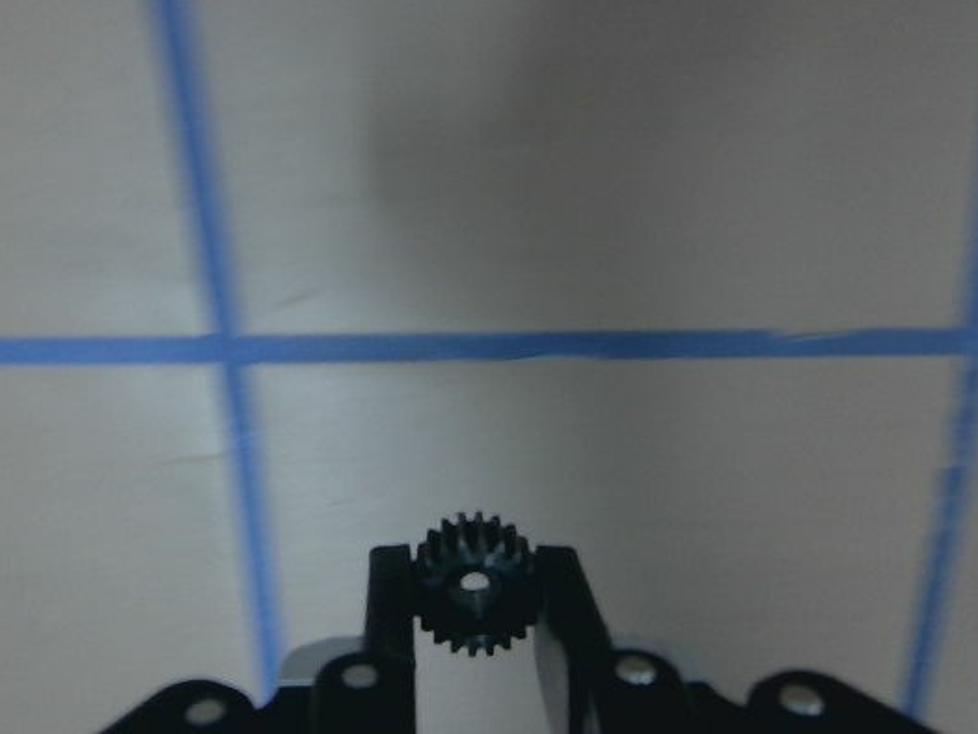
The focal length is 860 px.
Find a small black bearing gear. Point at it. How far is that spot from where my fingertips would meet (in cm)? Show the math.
Where the fingertips would meet: pixel (472, 599), depth ≈ 16.0 cm
Small black bearing gear: pixel (472, 567), depth ≈ 14.9 cm
Ahead = object depth − fingertip depth = 14.9 − 16.0 = -1.1 cm
Right of the fingertips ≈ -0.1 cm
Down from the fingertips ≈ -1.0 cm
Straight-line distance = √(ahead² + right² + down²) = √((-1.1)² + (-0.1)² + (-1.0)²) = 1.5 cm
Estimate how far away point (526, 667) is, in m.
0.318
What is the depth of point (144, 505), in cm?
29.2
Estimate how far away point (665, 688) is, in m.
0.110
